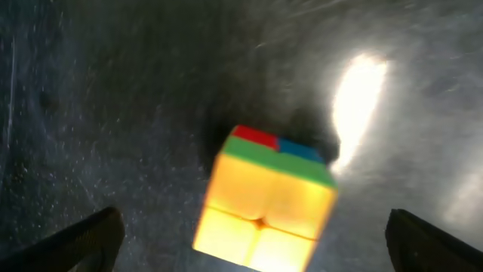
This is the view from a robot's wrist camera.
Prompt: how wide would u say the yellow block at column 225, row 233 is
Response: 1 in.

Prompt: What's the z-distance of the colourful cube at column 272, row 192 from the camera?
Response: 4 in.

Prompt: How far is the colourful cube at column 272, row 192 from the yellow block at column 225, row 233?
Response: 1 in.

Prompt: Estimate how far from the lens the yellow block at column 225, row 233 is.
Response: 4 in.

